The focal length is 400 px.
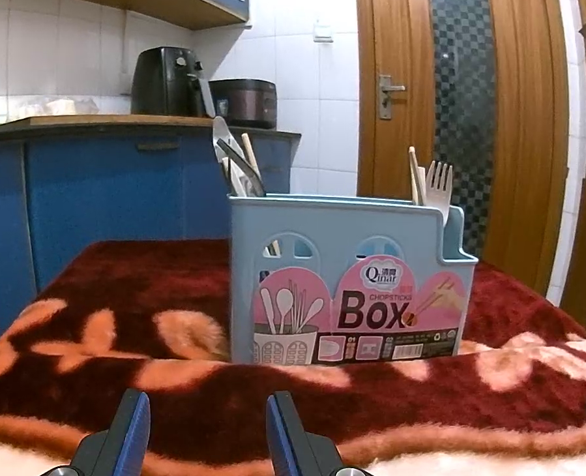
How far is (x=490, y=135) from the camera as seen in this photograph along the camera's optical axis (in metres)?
1.417

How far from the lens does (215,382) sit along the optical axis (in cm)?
22.9

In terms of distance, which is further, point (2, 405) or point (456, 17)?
point (456, 17)

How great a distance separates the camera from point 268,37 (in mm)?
1635

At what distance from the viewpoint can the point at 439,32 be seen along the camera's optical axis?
1.392 m

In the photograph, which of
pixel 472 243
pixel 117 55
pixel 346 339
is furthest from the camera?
pixel 472 243

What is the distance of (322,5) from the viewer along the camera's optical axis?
1522 mm

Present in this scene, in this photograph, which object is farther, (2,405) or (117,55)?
(117,55)

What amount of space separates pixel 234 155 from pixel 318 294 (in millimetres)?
115

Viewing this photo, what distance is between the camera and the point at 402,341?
280 millimetres

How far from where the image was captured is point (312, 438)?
0.295 feet

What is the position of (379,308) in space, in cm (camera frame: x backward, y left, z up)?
(-26.9, -6.0, -4.6)

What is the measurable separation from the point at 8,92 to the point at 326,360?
120.6cm

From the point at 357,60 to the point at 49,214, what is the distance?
4.378 feet

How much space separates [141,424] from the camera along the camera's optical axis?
9.5 cm

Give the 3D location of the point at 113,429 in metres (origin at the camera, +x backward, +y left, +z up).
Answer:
(-0.085, 0.044, -0.047)

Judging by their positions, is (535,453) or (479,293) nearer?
(535,453)

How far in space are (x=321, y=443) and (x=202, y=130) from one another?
42.35 inches

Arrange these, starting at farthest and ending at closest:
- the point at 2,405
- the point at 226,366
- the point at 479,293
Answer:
the point at 479,293
the point at 226,366
the point at 2,405

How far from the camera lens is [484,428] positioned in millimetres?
200

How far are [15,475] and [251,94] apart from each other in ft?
4.927

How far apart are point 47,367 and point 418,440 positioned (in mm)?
236

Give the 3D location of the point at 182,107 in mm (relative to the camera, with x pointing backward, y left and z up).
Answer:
(-1253, 345, 441)
